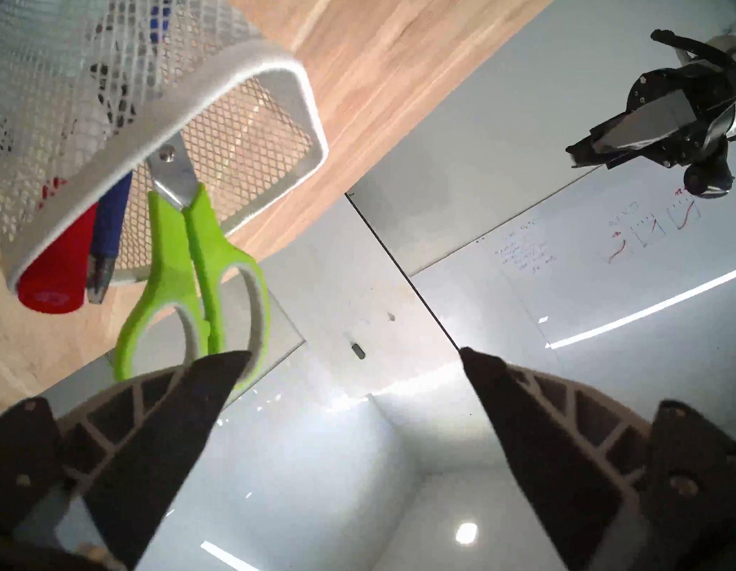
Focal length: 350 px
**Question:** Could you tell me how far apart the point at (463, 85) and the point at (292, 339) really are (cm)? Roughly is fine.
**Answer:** 230 cm

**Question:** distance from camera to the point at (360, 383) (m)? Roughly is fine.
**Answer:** 2.82 m

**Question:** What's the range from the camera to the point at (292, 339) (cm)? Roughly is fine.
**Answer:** 297 cm

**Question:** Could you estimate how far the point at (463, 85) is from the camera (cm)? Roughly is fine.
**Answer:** 173 cm

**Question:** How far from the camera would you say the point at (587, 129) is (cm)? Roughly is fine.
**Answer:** 155 cm

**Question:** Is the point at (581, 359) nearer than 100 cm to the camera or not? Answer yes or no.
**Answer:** No

